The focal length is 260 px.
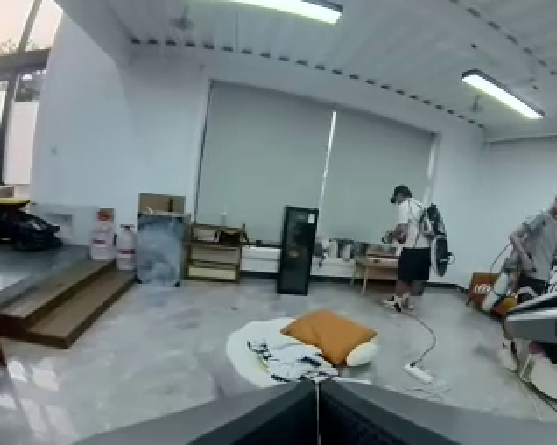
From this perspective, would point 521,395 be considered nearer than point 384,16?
Yes

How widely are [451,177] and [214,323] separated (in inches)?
164.18

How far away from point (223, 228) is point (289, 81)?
86.30 inches

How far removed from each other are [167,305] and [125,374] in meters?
1.072

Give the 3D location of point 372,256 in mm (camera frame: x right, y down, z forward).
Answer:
(1403, 502, 3785)

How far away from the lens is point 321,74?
3461mm

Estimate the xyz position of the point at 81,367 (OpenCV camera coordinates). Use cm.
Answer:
(-129.7, 87.1, 137.9)

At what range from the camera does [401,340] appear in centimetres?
217.0

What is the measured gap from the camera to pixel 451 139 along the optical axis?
3822mm

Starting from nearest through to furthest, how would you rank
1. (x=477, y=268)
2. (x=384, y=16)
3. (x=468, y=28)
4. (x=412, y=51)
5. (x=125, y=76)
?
(x=468, y=28) < (x=384, y=16) < (x=412, y=51) < (x=125, y=76) < (x=477, y=268)

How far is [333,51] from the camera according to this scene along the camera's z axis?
2894 millimetres

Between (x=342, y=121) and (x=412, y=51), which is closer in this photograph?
(x=412, y=51)

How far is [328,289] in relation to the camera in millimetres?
3452

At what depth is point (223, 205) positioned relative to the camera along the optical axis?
12.118ft

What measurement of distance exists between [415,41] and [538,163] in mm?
2788

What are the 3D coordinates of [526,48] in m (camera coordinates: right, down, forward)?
(2.162, -1.711, 1.611)

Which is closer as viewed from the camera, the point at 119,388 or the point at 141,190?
the point at 119,388

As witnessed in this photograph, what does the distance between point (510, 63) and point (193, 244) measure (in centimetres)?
397.3

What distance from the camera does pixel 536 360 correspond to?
1.421m

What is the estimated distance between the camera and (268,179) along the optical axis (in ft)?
12.270

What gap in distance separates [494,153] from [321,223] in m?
3.370

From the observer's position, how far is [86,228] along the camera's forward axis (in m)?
3.095

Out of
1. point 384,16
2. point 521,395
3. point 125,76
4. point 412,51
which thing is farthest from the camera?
point 125,76
